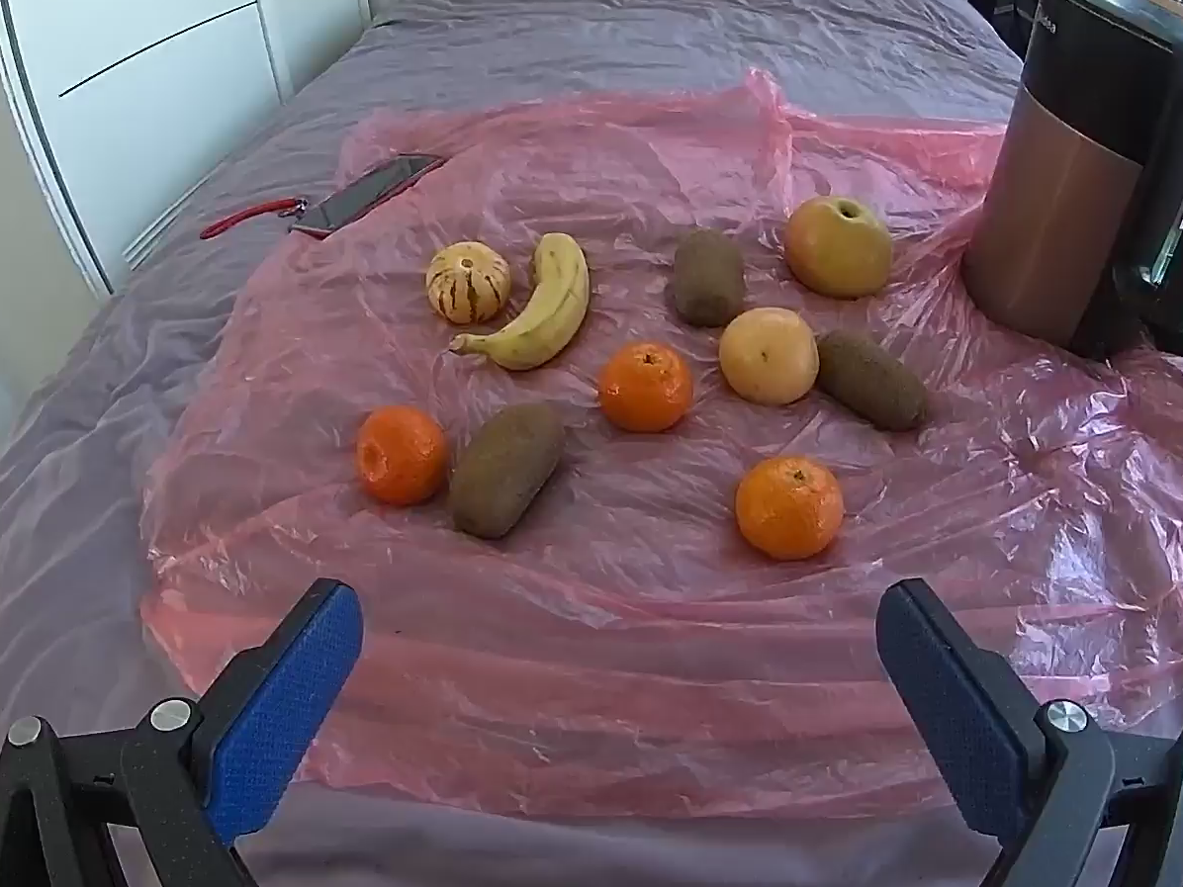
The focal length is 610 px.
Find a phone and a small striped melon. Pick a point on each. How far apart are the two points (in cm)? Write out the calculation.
Phone: pixel (367, 193), depth ≈ 51.7 cm
Small striped melon: pixel (468, 281), depth ≈ 34.8 cm
Gap in the image plane ≈ 19.6 cm
Depth gap = 51.7 - 34.8 = 16.9 cm
Straight-line distance = √(gap in the image plane² + depth gap²) = √(19.6² + 16.9²) = 25.9 cm
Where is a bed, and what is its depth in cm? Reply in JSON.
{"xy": [662, 9], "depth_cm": 101.9}
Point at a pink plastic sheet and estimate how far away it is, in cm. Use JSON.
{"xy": [613, 633], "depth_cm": 20.8}
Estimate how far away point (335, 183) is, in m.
0.542
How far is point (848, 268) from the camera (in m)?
0.344
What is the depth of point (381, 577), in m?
0.229
